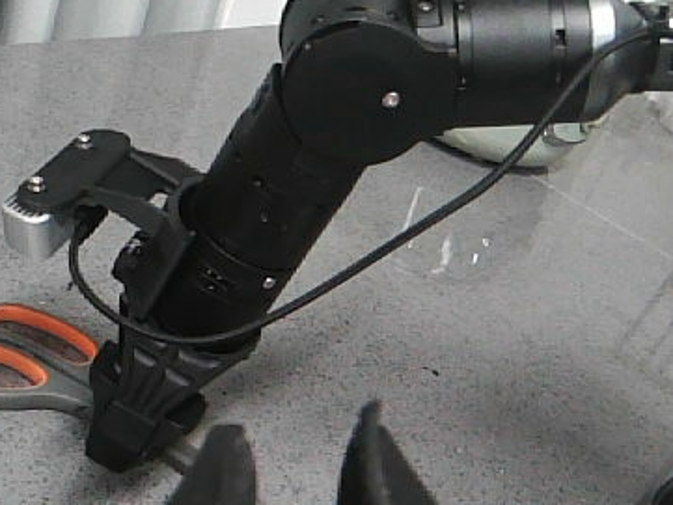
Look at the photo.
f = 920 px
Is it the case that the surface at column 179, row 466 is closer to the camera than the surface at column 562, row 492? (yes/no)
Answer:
yes
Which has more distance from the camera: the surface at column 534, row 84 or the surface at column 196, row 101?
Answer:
the surface at column 196, row 101
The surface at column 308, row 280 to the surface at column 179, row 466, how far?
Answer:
8.6 inches
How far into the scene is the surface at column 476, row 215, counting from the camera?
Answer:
33.3 inches
